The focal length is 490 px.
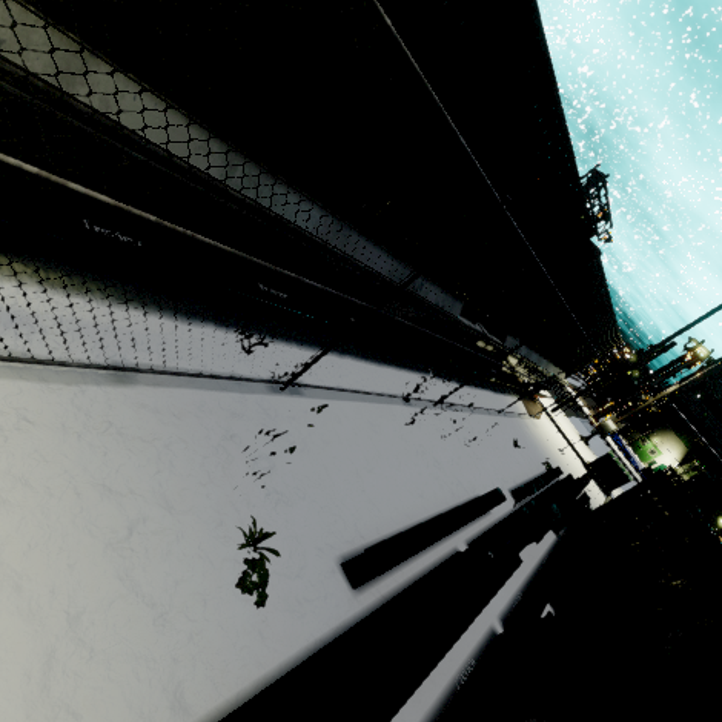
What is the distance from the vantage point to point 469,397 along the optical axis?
12.8 metres

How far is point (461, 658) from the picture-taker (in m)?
5.30

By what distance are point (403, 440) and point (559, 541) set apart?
5793mm

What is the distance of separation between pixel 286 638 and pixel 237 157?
366cm

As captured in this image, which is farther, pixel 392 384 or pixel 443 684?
pixel 392 384

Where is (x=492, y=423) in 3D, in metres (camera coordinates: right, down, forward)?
(3.47, 1.69, 13.47)

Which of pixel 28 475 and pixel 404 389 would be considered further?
pixel 404 389

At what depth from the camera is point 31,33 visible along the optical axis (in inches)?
95.4

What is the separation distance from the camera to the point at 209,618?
3.20m

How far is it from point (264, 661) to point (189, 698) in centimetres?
65

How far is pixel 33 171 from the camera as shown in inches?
84.7

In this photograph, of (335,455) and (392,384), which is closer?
(335,455)

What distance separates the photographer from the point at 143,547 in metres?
3.14

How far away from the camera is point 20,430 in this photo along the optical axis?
2.94 metres

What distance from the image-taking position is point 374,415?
7.52 metres

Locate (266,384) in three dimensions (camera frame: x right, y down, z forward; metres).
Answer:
(-1.08, 0.28, 5.49)

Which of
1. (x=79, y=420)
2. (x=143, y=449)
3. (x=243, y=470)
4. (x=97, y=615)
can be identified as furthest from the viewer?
(x=243, y=470)

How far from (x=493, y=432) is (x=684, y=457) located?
6219 cm

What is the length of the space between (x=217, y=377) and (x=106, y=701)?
279 centimetres

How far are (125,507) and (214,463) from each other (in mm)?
1002

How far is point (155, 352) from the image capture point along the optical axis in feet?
13.9

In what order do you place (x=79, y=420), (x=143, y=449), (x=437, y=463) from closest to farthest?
(x=79, y=420) → (x=143, y=449) → (x=437, y=463)

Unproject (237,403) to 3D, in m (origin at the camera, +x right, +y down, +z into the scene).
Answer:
(-1.28, 0.44, 4.94)
